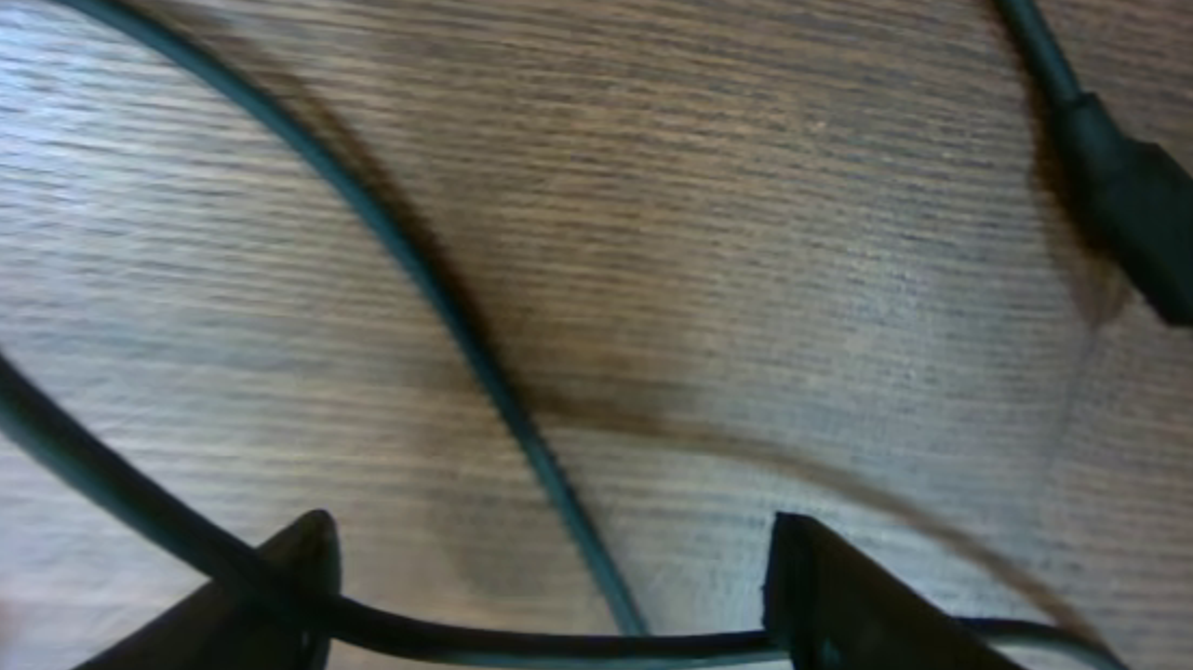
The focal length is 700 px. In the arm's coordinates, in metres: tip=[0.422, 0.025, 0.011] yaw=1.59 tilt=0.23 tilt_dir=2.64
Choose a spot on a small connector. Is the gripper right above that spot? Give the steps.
Small connector: pixel (1187, 256)
Going straight down, the gripper lands at: (548, 474)
Offset right in the image ≈ 0.096 m
Offset up in the image ≈ 0.037 m
Image right, in the arm's axes = (cos(yaw), sin(yaw)) = (cos(1.59), sin(1.59)) = (-0.019, 1.000)
Image up, in the arm's axes = (-sin(yaw), cos(yaw)) = (-1.000, -0.019)
Move = offset right × image right + offset up × image up = 0.096 × (-0.019, 1.000) + 0.037 × (-1.000, -0.019) = (-0.039, 0.095) m
New position = tip + move = (0.422, 0.025) + (-0.039, 0.095) = (0.383, 0.120) m
Length of the move = √((-0.039)² + 0.095²) = 0.103 m
Lined up (within 0.02 m)? 0.103 ≥ 0.02, so no
